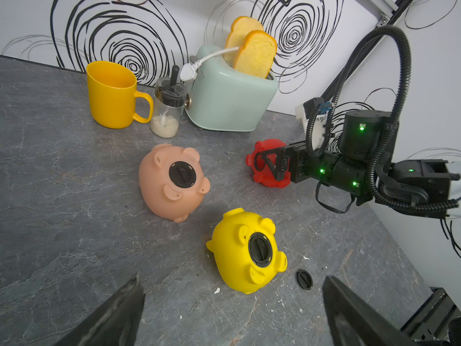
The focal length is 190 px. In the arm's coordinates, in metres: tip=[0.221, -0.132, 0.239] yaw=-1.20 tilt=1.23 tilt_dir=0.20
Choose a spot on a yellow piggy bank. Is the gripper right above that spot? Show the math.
Yellow piggy bank: pixel (250, 260)
Spot straight below the gripper: (157, 330)
Error right in the picture: about 0.093 m
Error up in the picture: about 0.069 m
Picture right, in the arm's axes = (cos(yaw), sin(yaw)) = (cos(-1.20), sin(-1.20)) = (0.362, -0.932)
Picture up, in the arm's axes = (-sin(yaw), cos(yaw)) = (0.932, 0.362)
Move = error right * picture right + error up * picture up = 0.093 * (0.362, -0.932) + 0.069 * (0.932, 0.362) = (0.098, -0.062) m
Target = tip + move = (0.221, -0.132) + (0.098, -0.062) = (0.319, -0.194) m
Length of the move = sqrt(0.098^2 + (-0.062)^2) = 0.116 m
Lined up (within 0.02 m)? 0.116 >= 0.02, so no
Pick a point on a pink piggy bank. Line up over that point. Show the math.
Pink piggy bank: pixel (175, 185)
Spot straight below the gripper: (157, 330)
Error right in the picture: about -0.026 m (measured parallel to the ground, though from here the point appears right of the landing spot)
Error up in the picture: about 0.154 m
Picture right, in the arm's axes = (cos(yaw), sin(yaw)) = (cos(-1.20), sin(-1.20)) = (0.362, -0.932)
Picture up, in the arm's axes = (-sin(yaw), cos(yaw)) = (0.932, 0.362)
Move = error right * picture right + error up * picture up = -0.026 * (0.362, -0.932) + 0.154 * (0.932, 0.362) = (0.134, 0.080) m
Target = tip + move = (0.221, -0.132) + (0.134, 0.080) = (0.355, -0.052) m
Length of the move = sqrt(0.134^2 + 0.080^2) = 0.156 m
Lined up to begin with (within 0.02 m)? 0.156 >= 0.02, so no
